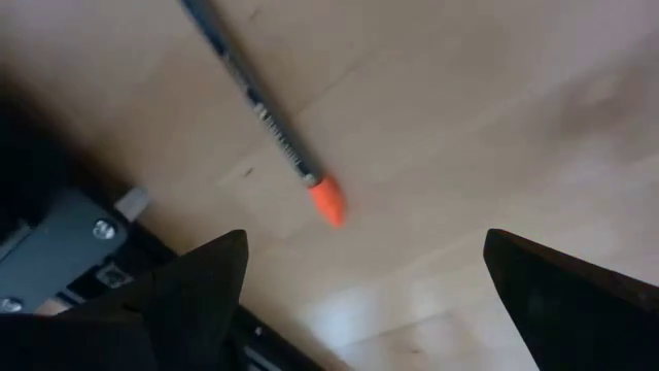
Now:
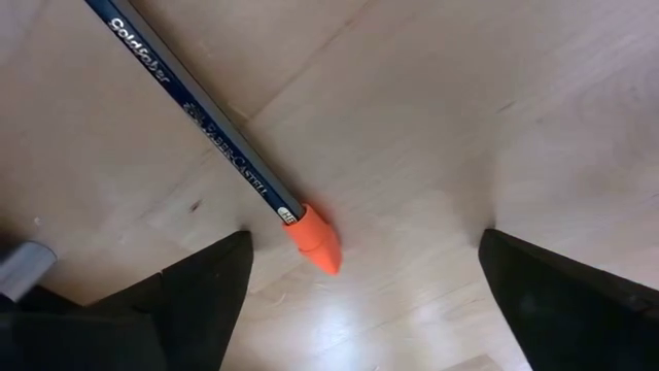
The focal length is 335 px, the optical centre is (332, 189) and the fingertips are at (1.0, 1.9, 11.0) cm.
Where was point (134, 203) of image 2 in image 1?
[210, 165]
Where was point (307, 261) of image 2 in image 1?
[319, 214]
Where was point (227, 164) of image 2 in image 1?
[275, 144]
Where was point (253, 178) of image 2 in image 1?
[293, 153]
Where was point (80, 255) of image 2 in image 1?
[167, 200]
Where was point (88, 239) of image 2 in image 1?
[173, 189]
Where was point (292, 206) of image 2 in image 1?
[316, 175]
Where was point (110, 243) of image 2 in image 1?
[188, 194]
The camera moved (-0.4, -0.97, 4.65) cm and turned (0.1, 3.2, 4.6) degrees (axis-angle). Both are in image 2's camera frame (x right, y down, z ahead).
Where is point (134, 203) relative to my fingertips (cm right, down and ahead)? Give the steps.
Same point in image 1: (210, 165)
Lens distortion: small
Corrected for the turn = (210, 165) rotated by (-0.1, -3.2, -4.6) degrees = (187, 176)
Shift in x = 187 − 134 = 53 px
Pixels from centre = 187 − 332 = -145 px
Depth = (focal length × move right − pixels from centre × move ahead) ÷ shift = (335 × (-0.4) − (-145) × 4.65) ÷ 53 = (-134 − (-674.25)) ÷ 53 = 540.25 ÷ 53 = 10.2 cm
Right of the camera = (x − centre x) × depth ÷ focal length = (134 − 332) × 10.2 ÷ 335 = -6.0 cm
Down from the camera = (y − centre y) × depth ÷ focal length = (203 − 189) × 10.2 ÷ 335 = 0.4 cm
Offset = (right, down, depth) − fingertips = (-6.0, 0.4, 10.2) − (1.0, 1.9, 11.0) = (-7.0, -1.5, -0.8) cm
Between the fingers? no
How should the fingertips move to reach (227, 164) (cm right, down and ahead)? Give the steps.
Same point in image 1: (275, 144)
Lens distortion: small
Corrected for the turn = (275, 144) rotated by (-0.1, -3.2, -4.6) degrees = (252, 150)
Shift in x = 252 − 227 = 25 px
Pixels from centre = 252 − 332 = -80 px
Depth = (focal length × move right − pixels from centre × move ahead) ÷ shift = (335 × (-0.4) − (-80) × 4.65) ÷ 25 = (-134 − (-372)) ÷ 25 = 238 ÷ 25 = 9.5 cm
Right of the camera = (x − centre x) × depth ÷ focal length = (227 − 332) × 9.5 ÷ 335 = -3.0 cm
Down from the camera = (y − centre y) × depth ÷ focal length = (164 − 189) × 9.5 ÷ 335 = -0.7 cm
Offset = (right, down, depth) − fingertips = (-3.0, -0.7, 9.5) − (1.0, 1.9, 11.0) = (-4.0, -2.6, -1.5) cm
Between the fingers? no
